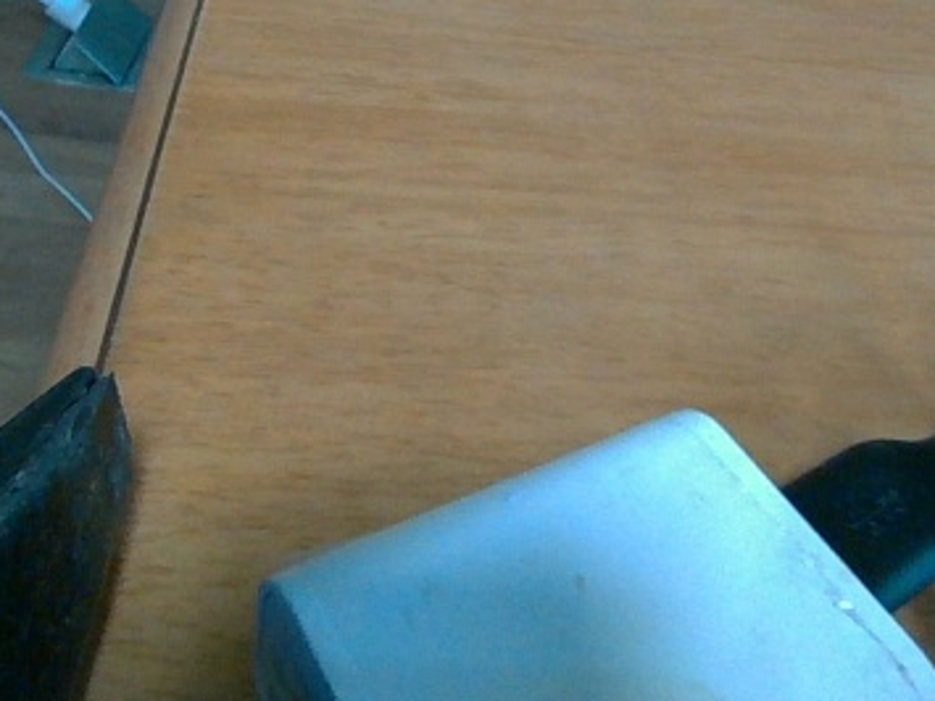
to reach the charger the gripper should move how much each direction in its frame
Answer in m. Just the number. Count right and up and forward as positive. (+0.003, -0.011, -0.021)
